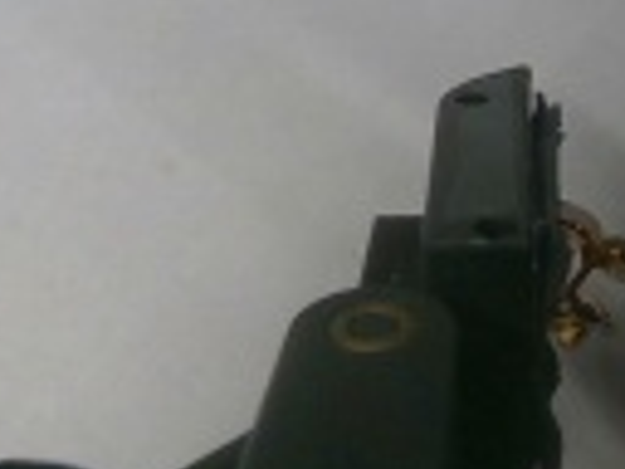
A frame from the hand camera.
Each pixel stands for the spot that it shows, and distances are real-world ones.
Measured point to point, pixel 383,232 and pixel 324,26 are 5.8 cm apart.
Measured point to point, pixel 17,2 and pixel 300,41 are 4.2 cm apart.
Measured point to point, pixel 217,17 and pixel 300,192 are 2.9 cm apart.
